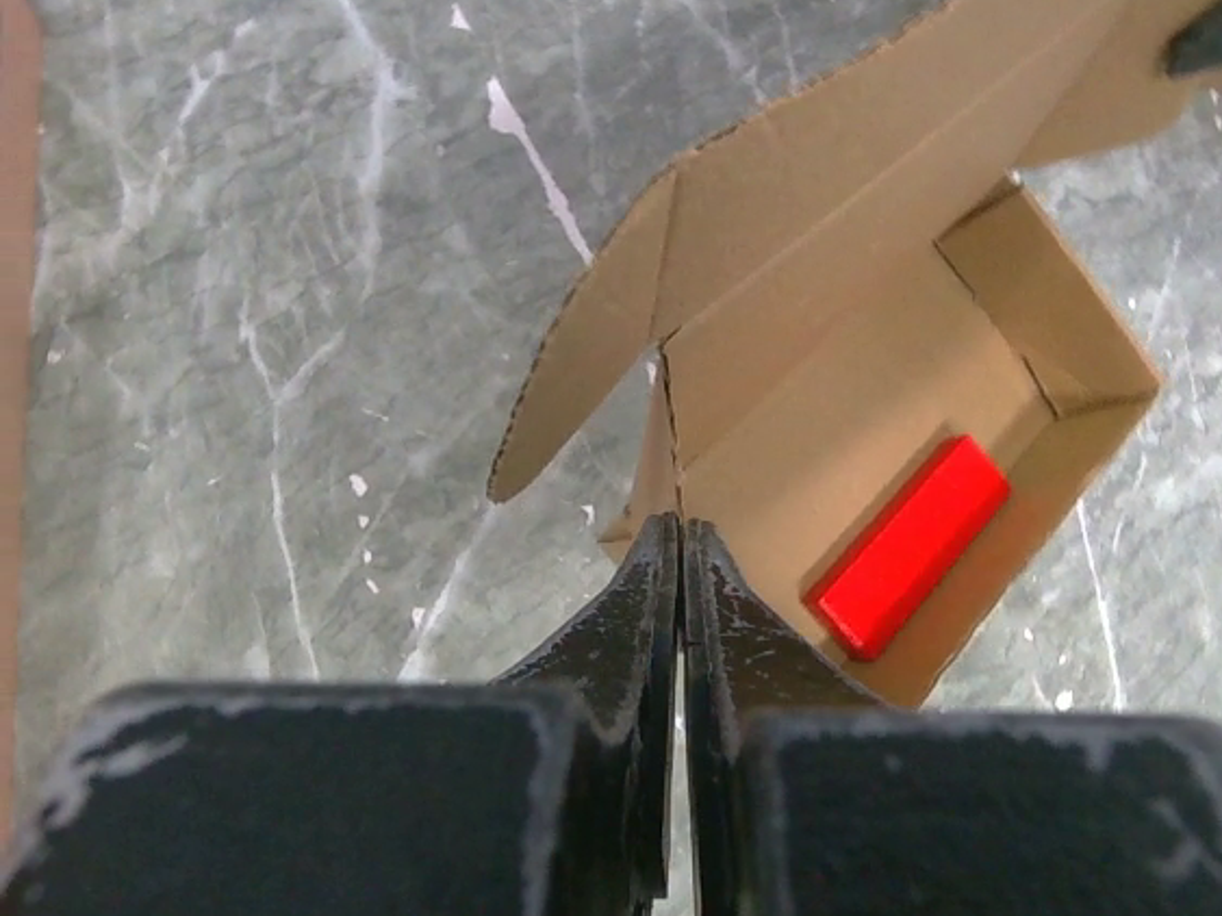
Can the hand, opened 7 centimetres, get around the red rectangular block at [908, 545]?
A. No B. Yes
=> B
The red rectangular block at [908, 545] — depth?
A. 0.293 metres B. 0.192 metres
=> A
